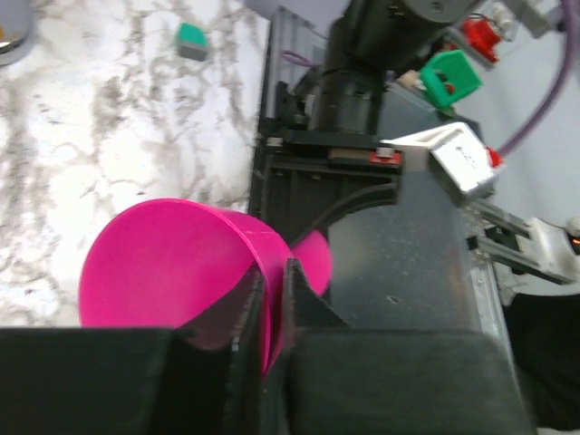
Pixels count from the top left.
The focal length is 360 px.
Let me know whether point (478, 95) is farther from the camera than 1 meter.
yes
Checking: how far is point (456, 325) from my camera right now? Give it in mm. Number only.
665
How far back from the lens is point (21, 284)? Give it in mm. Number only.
332
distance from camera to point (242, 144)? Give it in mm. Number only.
545
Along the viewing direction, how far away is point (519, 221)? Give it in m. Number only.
0.937
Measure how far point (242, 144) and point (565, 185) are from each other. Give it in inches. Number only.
88.5
